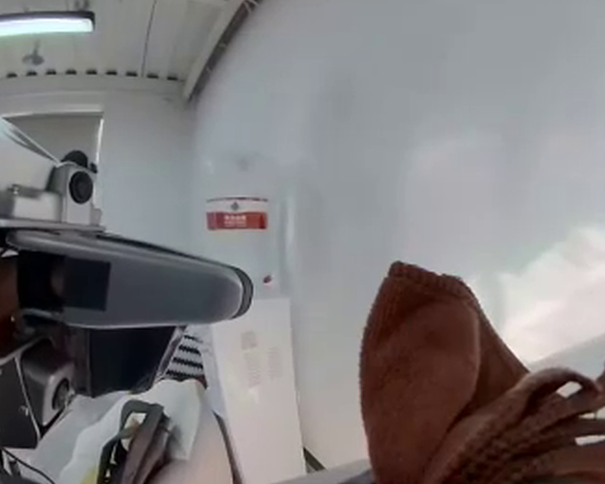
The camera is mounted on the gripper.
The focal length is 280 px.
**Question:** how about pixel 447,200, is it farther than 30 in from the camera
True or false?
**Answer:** False.

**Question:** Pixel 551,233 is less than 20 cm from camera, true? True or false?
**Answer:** False.

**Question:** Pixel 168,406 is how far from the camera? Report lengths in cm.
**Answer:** Approximately 101.6 cm.

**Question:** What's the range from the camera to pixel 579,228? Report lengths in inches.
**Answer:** Approximately 11.5 in.

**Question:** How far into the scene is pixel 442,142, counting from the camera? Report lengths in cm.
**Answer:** Approximately 54.6 cm.

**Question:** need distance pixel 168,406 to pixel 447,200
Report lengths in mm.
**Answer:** Approximately 1192 mm.

